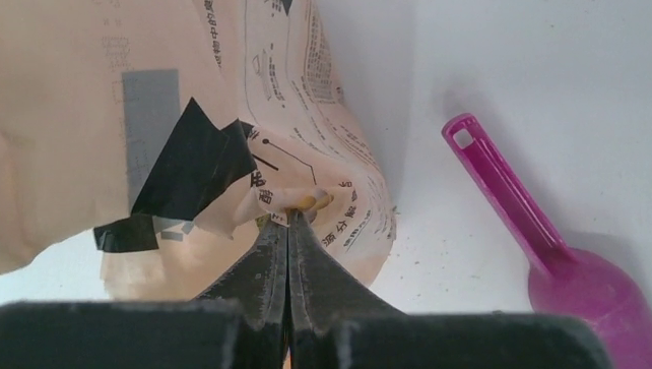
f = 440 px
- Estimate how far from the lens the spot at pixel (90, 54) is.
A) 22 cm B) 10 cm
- B) 10 cm
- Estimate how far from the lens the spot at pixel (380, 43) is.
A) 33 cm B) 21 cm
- A) 33 cm
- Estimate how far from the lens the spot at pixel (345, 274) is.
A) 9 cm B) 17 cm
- A) 9 cm
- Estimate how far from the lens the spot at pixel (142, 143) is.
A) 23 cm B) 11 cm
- B) 11 cm
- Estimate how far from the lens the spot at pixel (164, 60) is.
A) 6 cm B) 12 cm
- B) 12 cm
